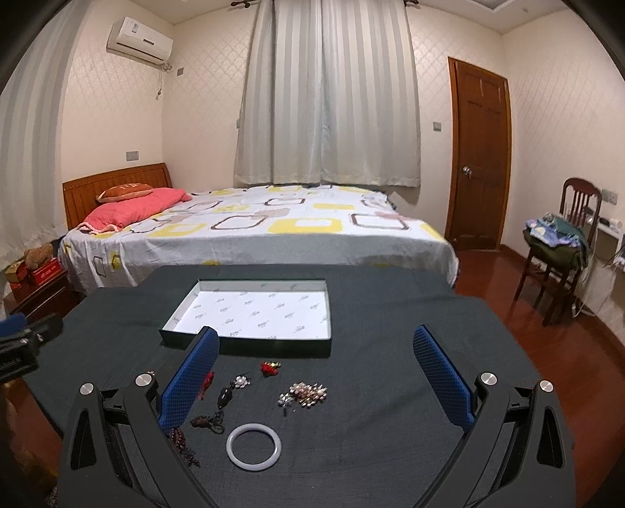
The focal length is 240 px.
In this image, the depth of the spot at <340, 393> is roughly 31 centimetres.
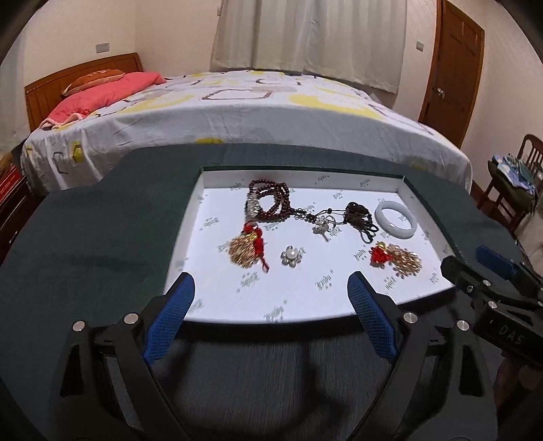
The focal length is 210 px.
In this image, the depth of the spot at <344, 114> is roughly 44 centimetres.
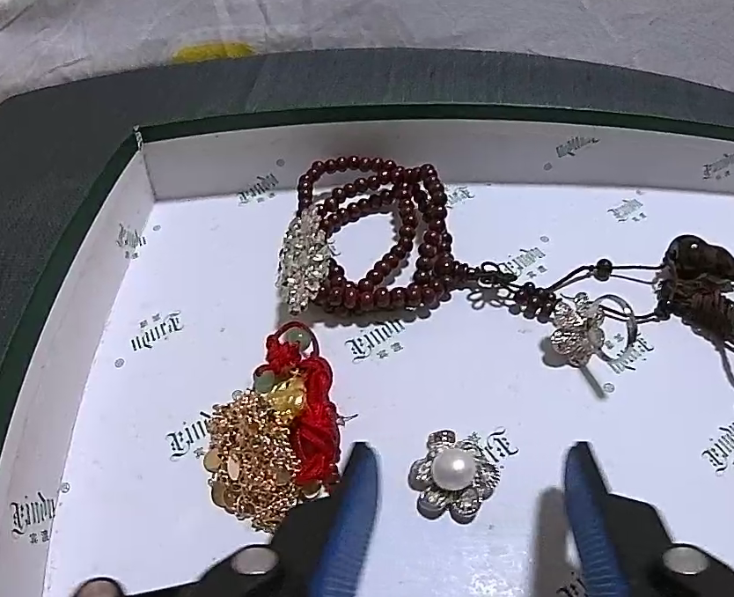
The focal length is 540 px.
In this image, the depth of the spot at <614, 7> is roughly 34 centimetres.
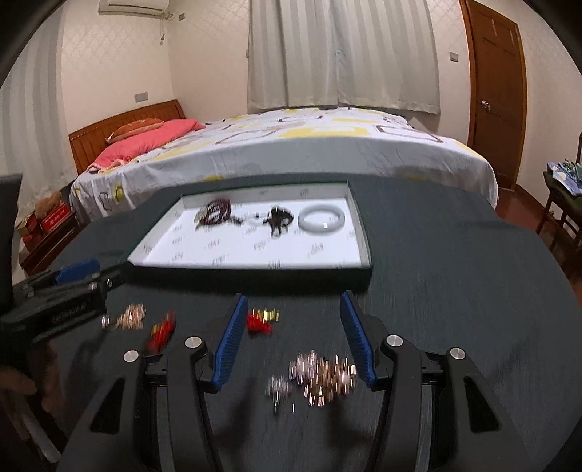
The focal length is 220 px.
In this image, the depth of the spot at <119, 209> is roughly 79 centimetres.
